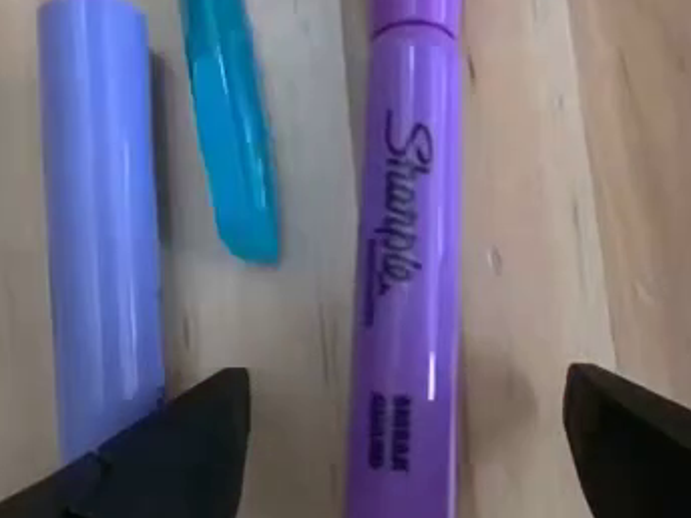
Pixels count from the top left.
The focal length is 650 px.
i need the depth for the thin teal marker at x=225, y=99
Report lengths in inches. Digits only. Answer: 4.3
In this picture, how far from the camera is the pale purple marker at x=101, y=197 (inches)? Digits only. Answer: 3.9
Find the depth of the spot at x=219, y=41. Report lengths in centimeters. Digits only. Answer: 11.0
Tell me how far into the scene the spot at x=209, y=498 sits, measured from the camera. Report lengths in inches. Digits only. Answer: 3.3
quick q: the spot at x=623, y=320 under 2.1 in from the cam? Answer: no
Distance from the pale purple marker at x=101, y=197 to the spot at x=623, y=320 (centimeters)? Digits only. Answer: 8.9
